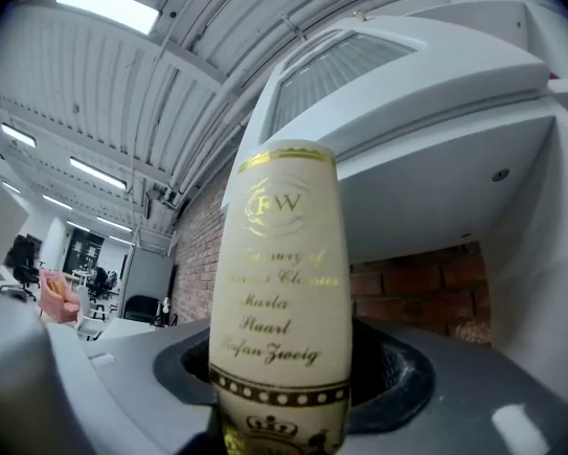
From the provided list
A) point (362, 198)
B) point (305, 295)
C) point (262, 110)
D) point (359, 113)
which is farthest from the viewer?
point (262, 110)

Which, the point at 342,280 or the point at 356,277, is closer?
the point at 342,280

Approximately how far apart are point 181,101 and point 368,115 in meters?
2.155

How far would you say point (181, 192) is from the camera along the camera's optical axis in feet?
7.138

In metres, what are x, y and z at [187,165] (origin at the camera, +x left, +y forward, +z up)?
(1.278, 1.859, 0.826)

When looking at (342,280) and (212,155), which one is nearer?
(342,280)

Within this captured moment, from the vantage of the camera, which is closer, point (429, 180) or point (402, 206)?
point (429, 180)

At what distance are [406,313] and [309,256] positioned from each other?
33.7cm

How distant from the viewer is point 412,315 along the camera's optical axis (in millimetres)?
231

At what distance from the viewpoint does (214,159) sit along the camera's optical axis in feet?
5.649

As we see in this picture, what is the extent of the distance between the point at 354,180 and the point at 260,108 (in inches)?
10.03

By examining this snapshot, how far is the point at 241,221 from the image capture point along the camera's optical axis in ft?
0.229

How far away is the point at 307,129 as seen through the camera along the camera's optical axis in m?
0.108

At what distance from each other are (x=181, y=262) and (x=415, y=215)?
2107 mm

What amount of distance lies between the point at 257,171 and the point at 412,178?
0.093 metres

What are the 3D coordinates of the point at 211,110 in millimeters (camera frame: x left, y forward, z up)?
(629, 1136, 1019)

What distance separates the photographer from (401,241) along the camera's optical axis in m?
0.168

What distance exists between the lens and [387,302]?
27.5 centimetres

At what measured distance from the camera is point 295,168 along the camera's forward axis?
0.071 metres

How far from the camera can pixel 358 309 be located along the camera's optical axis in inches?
12.36

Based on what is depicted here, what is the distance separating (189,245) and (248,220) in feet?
6.099

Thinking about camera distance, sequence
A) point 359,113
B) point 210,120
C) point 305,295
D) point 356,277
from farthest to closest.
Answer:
point 210,120, point 356,277, point 359,113, point 305,295

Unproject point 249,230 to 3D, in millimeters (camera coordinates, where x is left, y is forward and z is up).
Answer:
(15, 66, -1)
